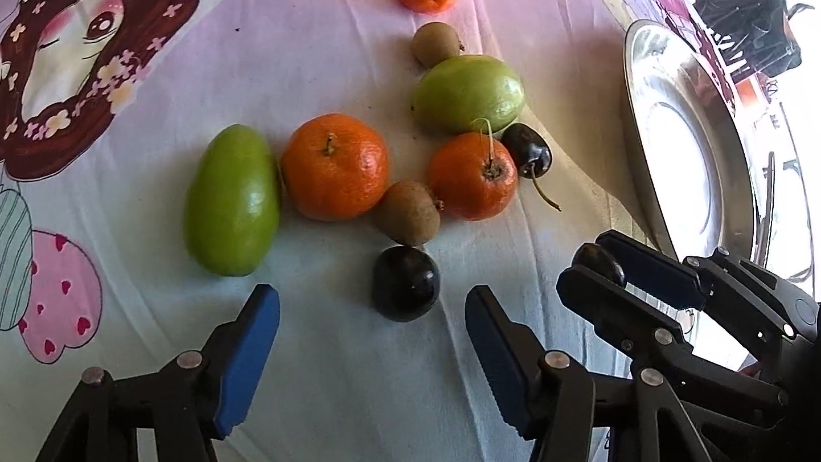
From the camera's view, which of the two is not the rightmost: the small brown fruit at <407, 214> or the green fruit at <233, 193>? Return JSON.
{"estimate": "the green fruit"}
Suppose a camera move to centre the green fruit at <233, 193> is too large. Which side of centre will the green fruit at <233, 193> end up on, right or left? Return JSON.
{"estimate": "right"}
